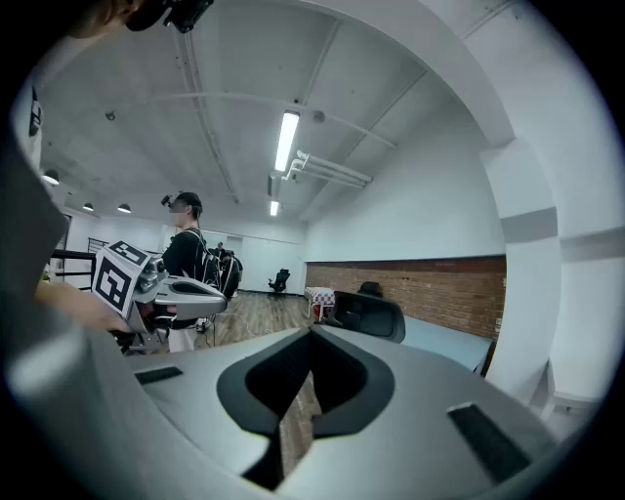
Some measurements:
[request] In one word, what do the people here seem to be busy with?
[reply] Recording
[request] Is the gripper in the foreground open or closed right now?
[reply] The gripper looks at least partly open, with a gap between its dark jaws.
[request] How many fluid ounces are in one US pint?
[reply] There are 16 US fluid ounces in one US pint.
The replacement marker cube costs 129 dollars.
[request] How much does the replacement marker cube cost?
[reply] 129 dollars
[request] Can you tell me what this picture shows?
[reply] It's a fisheye view over a grey gripper in a white room with a wood-look floor and a brick strip along one wall, where a person in dark clothing wears head-mounted gear near a device with black-and-white square markers.
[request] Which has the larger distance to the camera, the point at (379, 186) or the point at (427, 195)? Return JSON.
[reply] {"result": "point at (379, 186)"}
